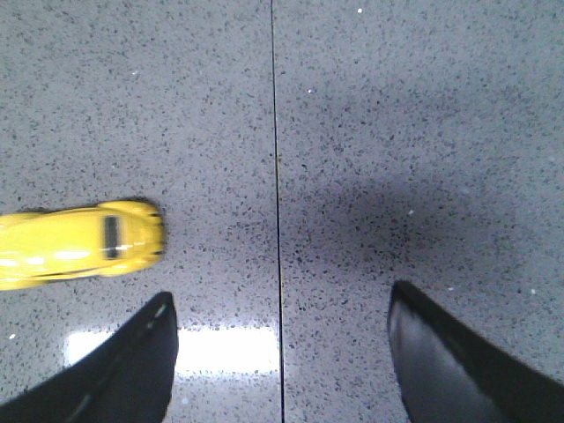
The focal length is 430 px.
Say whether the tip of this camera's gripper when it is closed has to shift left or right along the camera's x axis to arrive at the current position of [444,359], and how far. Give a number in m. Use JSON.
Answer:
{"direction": "right", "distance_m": 0.028}

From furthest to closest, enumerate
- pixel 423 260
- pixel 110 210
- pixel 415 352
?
pixel 423 260
pixel 110 210
pixel 415 352

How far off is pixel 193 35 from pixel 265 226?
0.14 m

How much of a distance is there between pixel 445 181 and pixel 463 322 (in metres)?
0.09

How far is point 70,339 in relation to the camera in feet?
0.93

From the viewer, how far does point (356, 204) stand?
0.947 ft

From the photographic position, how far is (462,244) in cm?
28.5

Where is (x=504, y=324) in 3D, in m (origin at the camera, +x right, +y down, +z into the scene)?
(0.143, 0.079, 0.279)

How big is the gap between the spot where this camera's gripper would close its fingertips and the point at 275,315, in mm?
170

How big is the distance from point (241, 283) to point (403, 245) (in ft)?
0.36

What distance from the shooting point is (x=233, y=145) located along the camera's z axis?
294 millimetres

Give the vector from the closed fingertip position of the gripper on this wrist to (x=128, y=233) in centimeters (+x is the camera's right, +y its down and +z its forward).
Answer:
(-9.1, -1.3, 13.7)

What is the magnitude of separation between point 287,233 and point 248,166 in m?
0.05

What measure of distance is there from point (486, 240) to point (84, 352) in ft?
0.89

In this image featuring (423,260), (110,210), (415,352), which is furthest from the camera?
(423,260)

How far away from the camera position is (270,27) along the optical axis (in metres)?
0.30

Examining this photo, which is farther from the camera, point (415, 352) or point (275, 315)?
point (275, 315)

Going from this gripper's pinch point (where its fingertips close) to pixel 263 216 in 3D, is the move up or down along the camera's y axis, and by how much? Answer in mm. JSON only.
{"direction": "up", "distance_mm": 22}

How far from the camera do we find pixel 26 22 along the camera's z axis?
1.002 feet

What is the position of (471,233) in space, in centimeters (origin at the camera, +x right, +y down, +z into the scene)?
(12.6, 2.1, 28.5)

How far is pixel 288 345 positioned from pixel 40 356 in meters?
0.16

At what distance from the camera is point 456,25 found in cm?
30.1

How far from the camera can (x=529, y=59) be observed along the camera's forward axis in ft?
0.98

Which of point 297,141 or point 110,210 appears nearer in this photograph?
point 110,210

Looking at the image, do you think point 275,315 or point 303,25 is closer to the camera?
point 275,315

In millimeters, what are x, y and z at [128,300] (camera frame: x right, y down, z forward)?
(-98, 65, 284)

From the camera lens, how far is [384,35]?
0.30 metres
